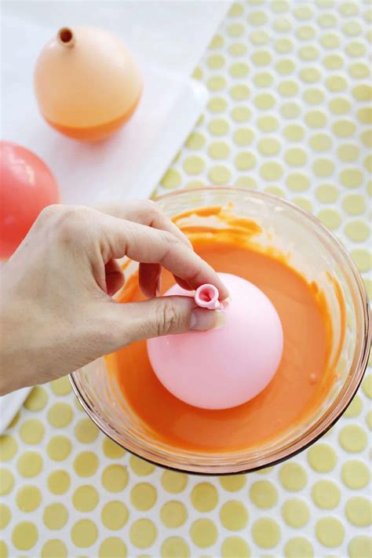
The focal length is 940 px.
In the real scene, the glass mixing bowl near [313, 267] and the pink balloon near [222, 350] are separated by 10.4 cm, point to point.
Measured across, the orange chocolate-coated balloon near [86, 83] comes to 8.5 cm.
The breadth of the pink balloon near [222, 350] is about 8.6 cm.
